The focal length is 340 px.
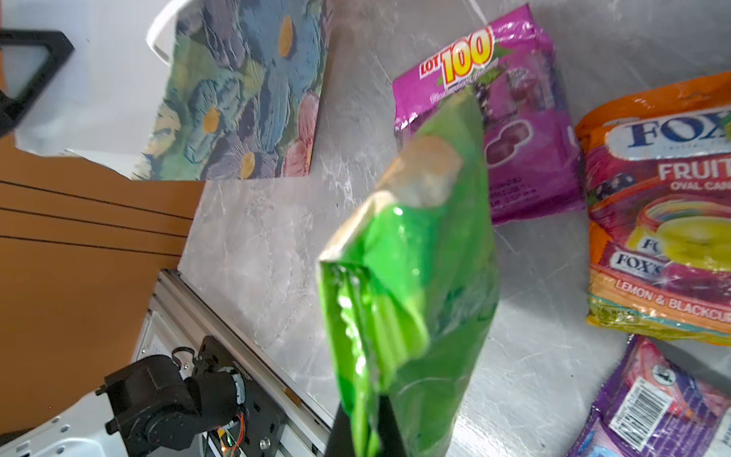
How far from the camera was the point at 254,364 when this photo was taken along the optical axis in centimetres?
47.6

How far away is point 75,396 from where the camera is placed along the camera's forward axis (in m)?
0.630

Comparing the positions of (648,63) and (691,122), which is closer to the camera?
(691,122)

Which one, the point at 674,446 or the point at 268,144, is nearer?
the point at 674,446

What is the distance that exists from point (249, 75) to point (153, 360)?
32.1cm

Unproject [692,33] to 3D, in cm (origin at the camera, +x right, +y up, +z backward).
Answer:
(24.6, 13.7, -25.1)

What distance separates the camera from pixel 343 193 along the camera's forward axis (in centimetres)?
42.9

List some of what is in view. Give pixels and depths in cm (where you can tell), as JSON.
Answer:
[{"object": "large green chips packet", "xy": [415, 268]}, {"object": "purple packet", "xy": [682, 456], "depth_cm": 20.4}, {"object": "magenta grape packet", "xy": [517, 132], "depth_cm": 24.9}, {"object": "orange fruit-candy packet", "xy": [713, 226], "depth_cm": 20.2}]

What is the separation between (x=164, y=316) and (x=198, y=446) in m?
0.224

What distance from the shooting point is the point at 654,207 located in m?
0.221

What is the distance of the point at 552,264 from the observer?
11.16 inches

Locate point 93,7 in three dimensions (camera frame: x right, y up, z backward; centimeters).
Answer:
(-21.8, 16.5, -26.5)

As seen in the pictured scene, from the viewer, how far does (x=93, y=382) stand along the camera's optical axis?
0.645 m

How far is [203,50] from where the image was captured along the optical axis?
253 mm

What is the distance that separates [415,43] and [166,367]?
1.509 feet

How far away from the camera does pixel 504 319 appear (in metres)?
0.299

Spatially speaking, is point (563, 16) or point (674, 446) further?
point (563, 16)

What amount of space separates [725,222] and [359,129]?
1.113 feet
